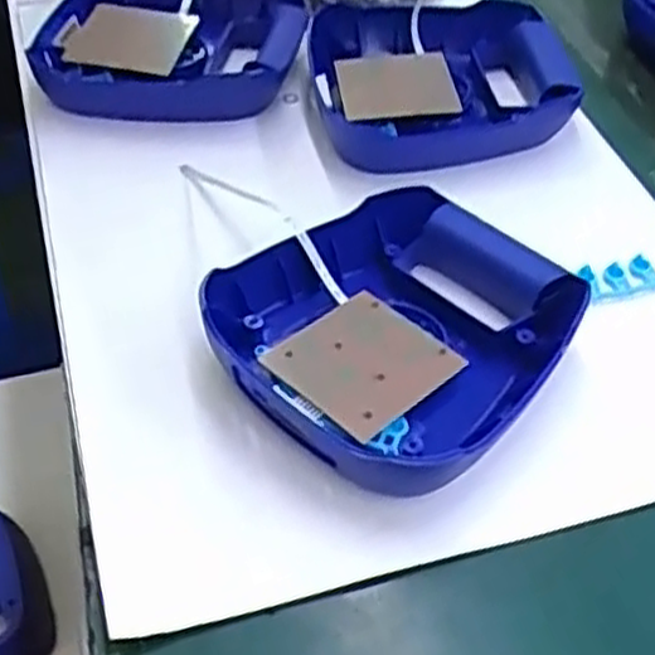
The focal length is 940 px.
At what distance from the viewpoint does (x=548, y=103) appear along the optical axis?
63.0cm

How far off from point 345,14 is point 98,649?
0.50 m

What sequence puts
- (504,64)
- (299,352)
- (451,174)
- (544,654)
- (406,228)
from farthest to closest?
(504,64)
(451,174)
(406,228)
(299,352)
(544,654)

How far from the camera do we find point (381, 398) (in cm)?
46.7

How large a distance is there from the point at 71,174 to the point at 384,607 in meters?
0.46

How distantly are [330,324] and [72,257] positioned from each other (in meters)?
0.34

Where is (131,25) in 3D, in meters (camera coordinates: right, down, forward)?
(-0.144, -0.222, 0.709)

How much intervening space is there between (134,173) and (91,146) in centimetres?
3.6

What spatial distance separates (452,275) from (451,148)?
0.421 feet

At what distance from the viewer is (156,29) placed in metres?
0.72

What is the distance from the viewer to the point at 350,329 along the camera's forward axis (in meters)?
0.49

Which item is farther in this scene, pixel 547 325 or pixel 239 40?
pixel 239 40

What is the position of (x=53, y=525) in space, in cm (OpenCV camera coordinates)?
(-33.3, 24.2, 114.9)

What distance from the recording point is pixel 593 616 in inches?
16.07

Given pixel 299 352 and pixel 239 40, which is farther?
pixel 239 40

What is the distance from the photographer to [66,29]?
717 millimetres

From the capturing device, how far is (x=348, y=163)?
65.4 centimetres

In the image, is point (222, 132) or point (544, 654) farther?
point (222, 132)

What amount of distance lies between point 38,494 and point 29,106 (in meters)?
0.60

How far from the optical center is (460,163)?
635mm

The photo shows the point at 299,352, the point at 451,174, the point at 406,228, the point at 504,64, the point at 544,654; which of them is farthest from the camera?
the point at 504,64

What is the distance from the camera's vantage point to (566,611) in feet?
1.34

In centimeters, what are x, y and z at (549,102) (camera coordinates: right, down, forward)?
(14.9, -15.0, 63.0)
